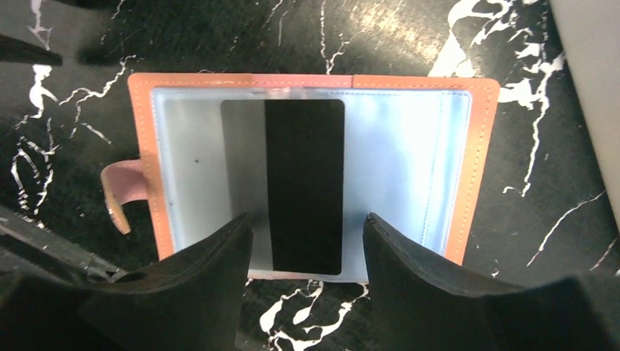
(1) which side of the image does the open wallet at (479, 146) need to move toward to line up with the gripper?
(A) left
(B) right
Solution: A
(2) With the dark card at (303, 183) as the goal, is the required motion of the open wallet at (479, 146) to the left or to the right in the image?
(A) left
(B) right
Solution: A
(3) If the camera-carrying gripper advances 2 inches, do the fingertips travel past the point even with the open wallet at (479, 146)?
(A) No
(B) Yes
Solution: B
